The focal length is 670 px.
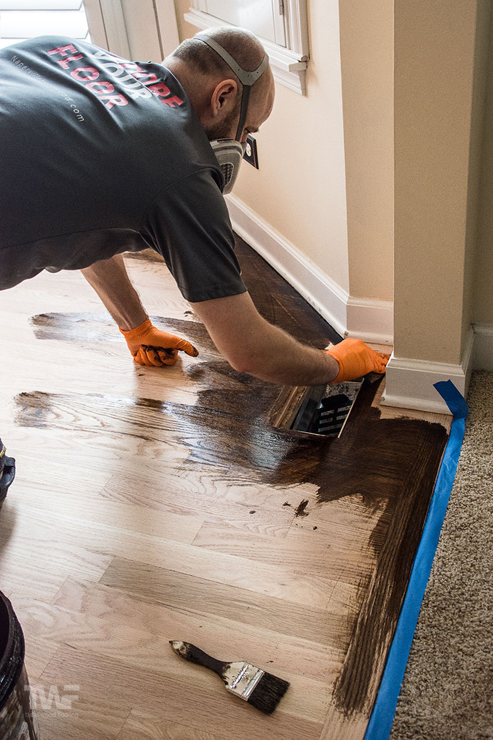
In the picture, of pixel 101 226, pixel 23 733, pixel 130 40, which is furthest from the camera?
pixel 130 40

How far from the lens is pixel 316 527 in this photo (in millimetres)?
1490

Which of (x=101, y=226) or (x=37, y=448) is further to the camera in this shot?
(x=37, y=448)

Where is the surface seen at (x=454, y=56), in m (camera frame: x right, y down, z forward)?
(0.39, -0.59, 1.26)

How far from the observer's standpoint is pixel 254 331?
4.68 feet

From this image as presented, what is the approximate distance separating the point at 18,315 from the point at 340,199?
3.99 feet

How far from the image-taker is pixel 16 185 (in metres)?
1.26

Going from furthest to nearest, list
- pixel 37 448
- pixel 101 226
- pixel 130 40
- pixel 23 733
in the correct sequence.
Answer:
1. pixel 130 40
2. pixel 37 448
3. pixel 101 226
4. pixel 23 733

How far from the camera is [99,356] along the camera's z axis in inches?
84.2

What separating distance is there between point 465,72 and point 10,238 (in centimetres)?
93

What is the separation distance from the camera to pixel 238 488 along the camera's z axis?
1621 millimetres

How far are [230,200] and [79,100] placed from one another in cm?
139

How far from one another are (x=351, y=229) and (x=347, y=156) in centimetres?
20

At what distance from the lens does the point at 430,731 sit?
1117 mm

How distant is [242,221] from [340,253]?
30.8 inches

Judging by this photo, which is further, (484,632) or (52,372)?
(52,372)

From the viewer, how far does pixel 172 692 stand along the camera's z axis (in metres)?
1.23

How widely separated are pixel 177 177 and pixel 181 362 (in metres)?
0.88

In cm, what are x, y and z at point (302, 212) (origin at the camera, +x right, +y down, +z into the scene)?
(18, -50, 213)

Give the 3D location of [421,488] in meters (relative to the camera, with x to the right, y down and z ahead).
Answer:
(0.40, 0.27, 1.54)

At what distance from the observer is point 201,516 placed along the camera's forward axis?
5.12 feet

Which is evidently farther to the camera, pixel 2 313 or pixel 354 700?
pixel 2 313

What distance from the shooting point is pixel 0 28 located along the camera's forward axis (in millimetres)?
2744
